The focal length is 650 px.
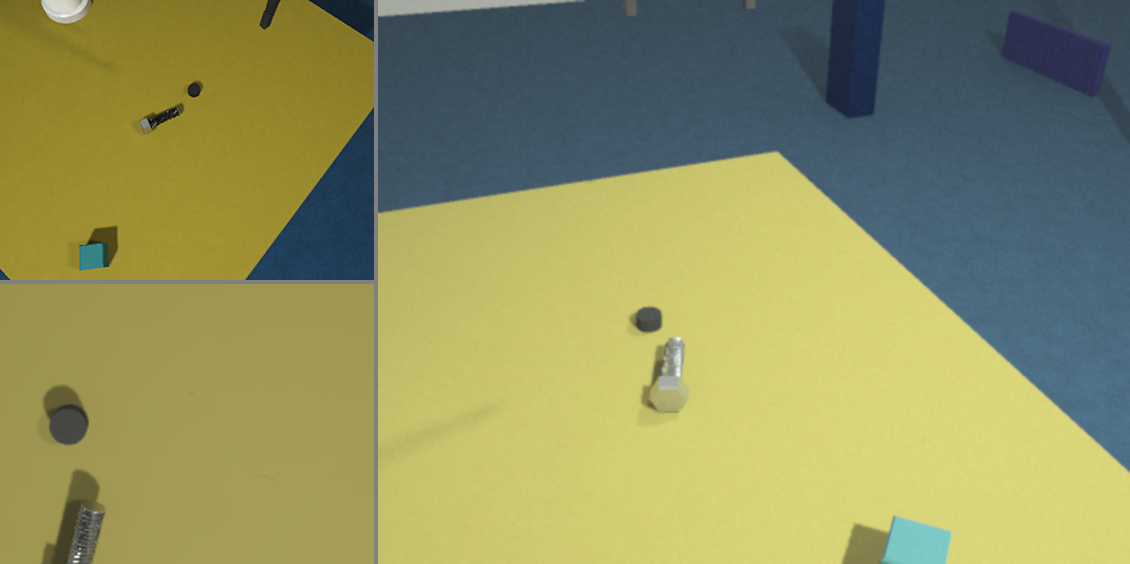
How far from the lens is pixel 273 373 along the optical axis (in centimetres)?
38.7

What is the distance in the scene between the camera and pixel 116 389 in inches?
15.09

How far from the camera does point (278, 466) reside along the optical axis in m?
0.40

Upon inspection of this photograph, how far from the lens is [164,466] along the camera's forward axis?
397 mm

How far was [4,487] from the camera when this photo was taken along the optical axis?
15.53 inches
